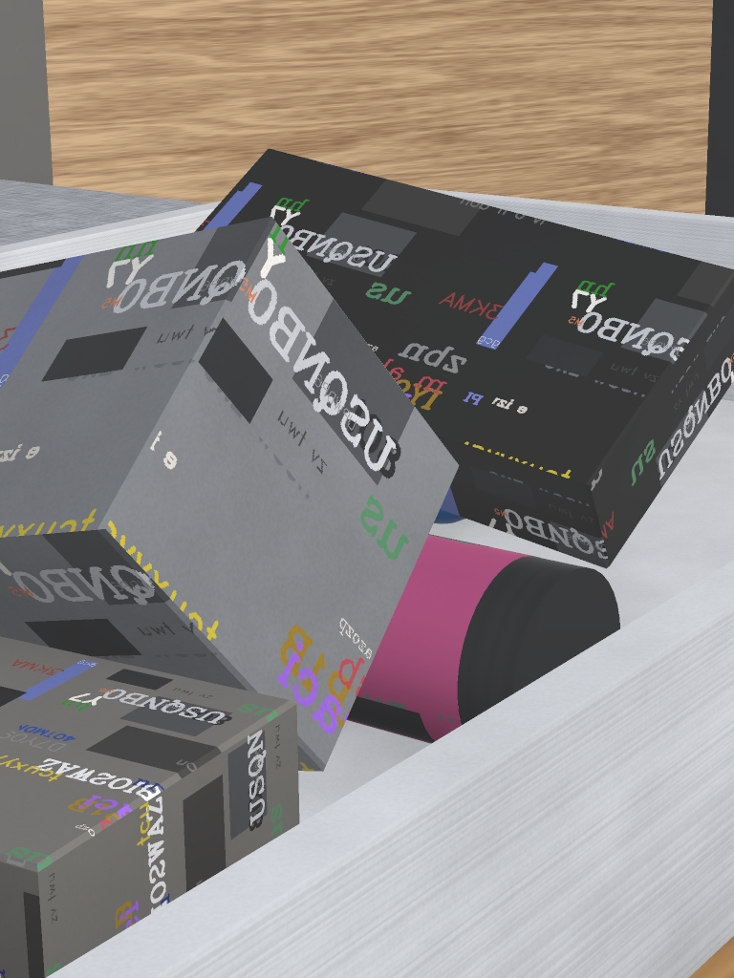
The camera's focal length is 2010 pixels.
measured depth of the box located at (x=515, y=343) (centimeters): 58
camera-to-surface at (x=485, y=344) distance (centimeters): 58
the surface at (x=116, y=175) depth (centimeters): 421
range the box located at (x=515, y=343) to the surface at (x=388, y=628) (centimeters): 14
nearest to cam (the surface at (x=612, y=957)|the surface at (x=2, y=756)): surface at (x=2, y=756)
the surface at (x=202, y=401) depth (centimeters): 35
